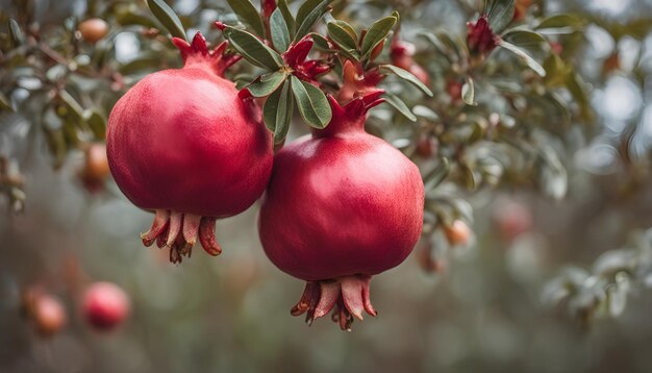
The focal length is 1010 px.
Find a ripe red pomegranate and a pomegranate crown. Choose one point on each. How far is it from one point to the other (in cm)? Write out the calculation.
Ripe red pomegranate: pixel (342, 213), depth ≈ 47.7 cm
Pomegranate crown: pixel (205, 54), depth ≈ 50.8 cm
Offset in the image plane ≈ 10.4 cm
Depth offset = 50.8 − 47.7 = 3.1 cm
Distance = √(offset in the image plane² + depth offset²) = √(10.4² + 3.1²) = 10.9 cm
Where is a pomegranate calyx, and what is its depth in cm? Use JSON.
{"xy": [336, 300], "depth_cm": 51.6}
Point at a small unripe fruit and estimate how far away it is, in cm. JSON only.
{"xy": [105, 305], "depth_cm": 109.0}
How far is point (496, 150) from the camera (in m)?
0.75
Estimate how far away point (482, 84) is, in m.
0.64
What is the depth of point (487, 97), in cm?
67.8
